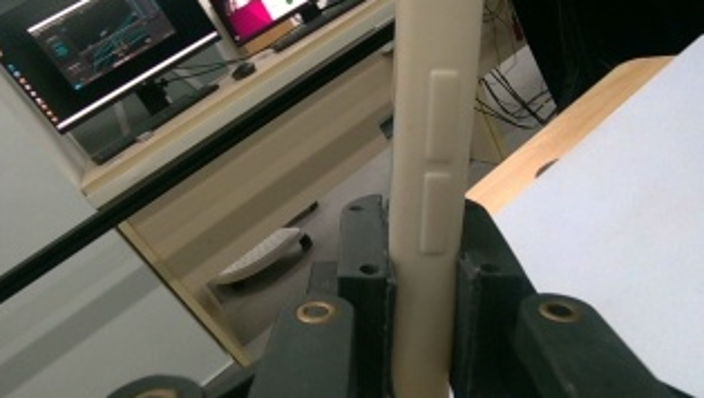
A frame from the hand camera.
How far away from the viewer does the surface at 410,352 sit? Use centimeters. 8.7cm.
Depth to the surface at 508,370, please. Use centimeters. That's 7.8cm.
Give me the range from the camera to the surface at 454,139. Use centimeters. Maybe 7.8cm.
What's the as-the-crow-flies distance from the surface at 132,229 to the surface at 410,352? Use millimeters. That's roughly 1367mm.
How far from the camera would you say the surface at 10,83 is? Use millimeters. About 1412mm from the camera.
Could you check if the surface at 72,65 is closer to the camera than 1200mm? no
